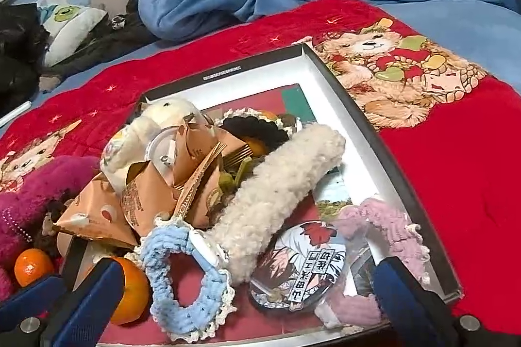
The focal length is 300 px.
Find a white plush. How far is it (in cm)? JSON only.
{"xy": [268, 197], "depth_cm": 15.6}
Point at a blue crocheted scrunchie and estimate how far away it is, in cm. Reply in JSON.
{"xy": [195, 322], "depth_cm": 13.6}
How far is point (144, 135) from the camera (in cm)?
20.2
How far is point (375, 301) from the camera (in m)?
0.11
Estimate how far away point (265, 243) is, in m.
0.15
